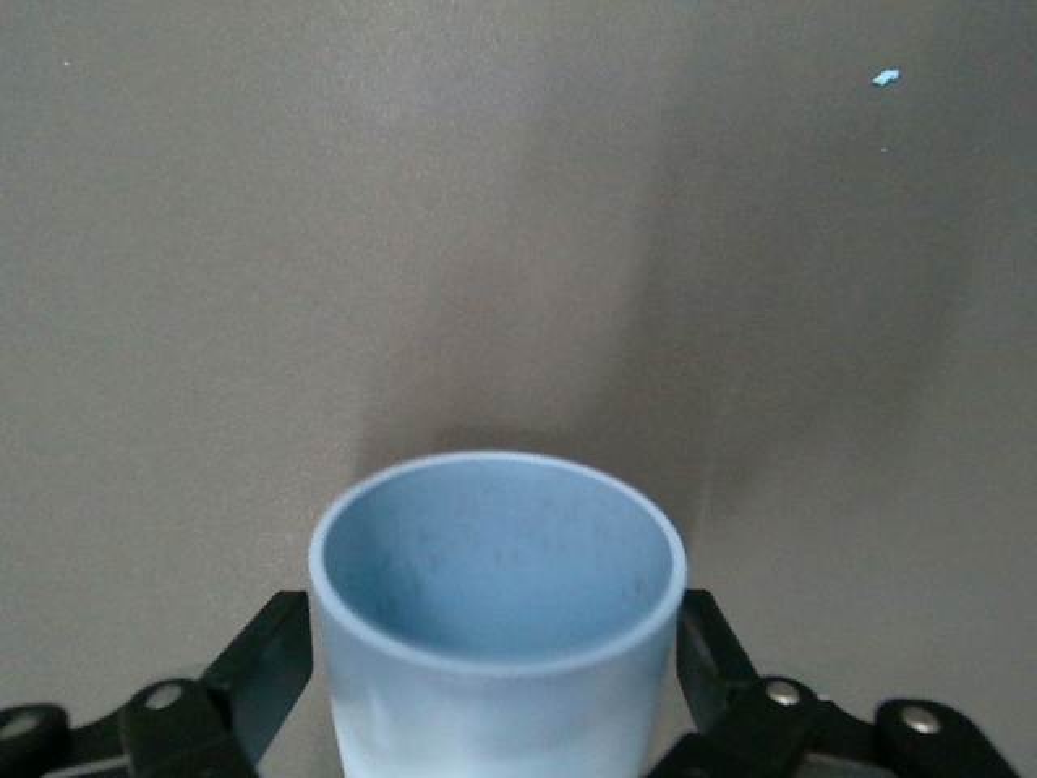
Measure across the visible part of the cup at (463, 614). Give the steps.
Physical size: about 7.6 cm
Endpoints: (318, 614), (674, 614)
Size in pixels = 674 - 318 = 356 px
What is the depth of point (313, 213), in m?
0.18
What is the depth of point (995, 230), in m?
0.18
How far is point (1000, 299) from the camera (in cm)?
18.5
